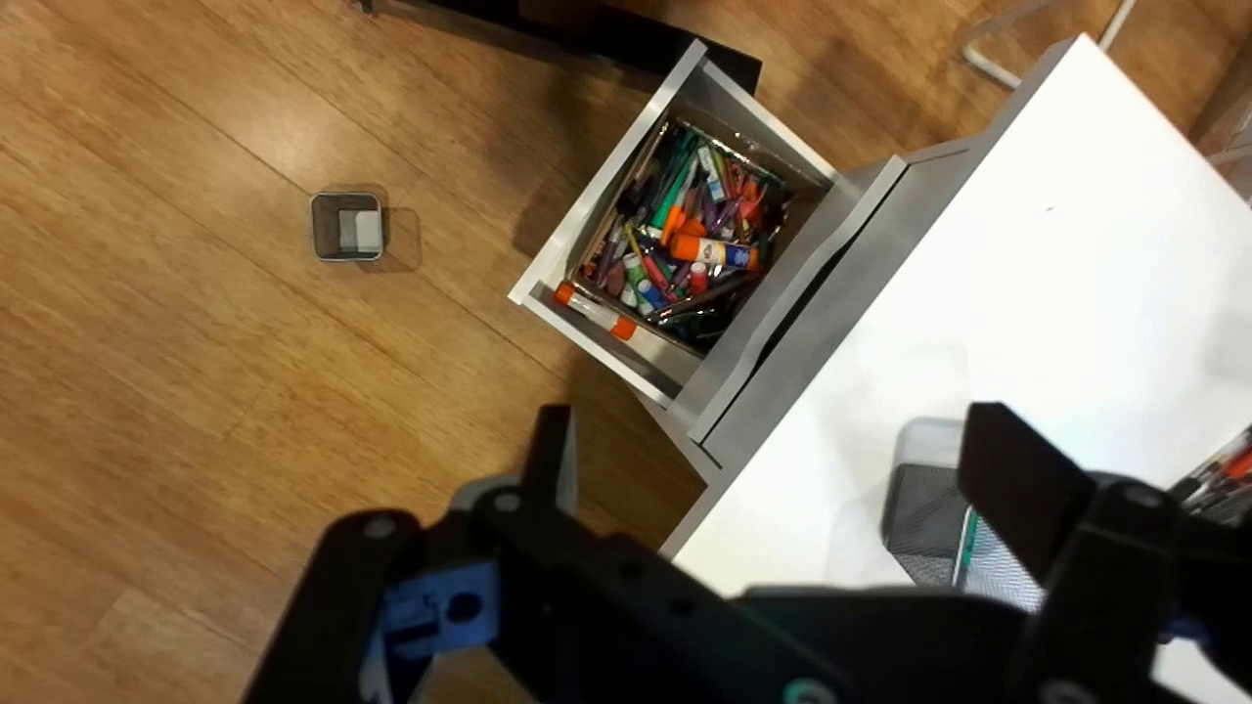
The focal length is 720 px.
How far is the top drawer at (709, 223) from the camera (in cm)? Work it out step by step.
Actual size ≈ 31.1 cm
Edge pixels: (607, 364), (782, 125)
Apparent size = √((782 − 607)² + (364 − 125)²) = 296 px
Depth = focal length × actual size / apparent size = 720 × 31.1 / 296 = 75.6 cm
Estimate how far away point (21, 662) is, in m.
1.153
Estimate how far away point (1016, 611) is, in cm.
9.4
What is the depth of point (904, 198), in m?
0.629
